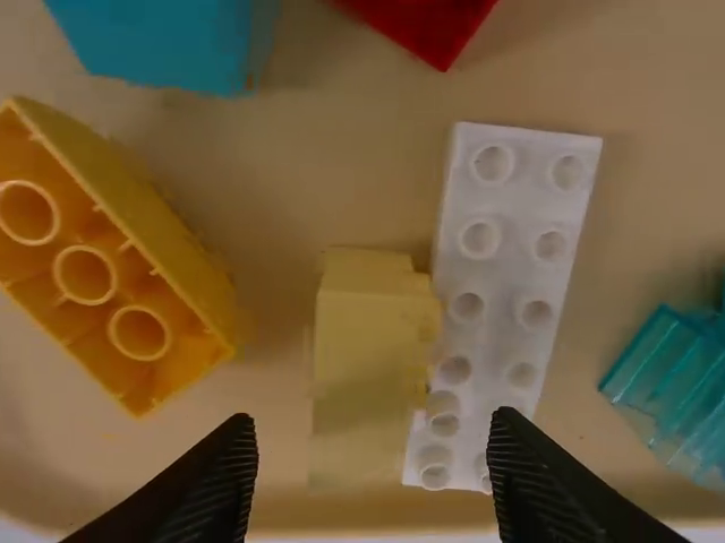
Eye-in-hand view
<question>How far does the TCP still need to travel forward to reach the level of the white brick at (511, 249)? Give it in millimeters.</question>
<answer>27</answer>
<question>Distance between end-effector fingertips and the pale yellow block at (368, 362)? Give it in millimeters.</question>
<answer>18</answer>
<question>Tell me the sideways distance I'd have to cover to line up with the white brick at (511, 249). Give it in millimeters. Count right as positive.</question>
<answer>33</answer>
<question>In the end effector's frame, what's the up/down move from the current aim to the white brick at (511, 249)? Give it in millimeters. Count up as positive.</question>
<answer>32</answer>
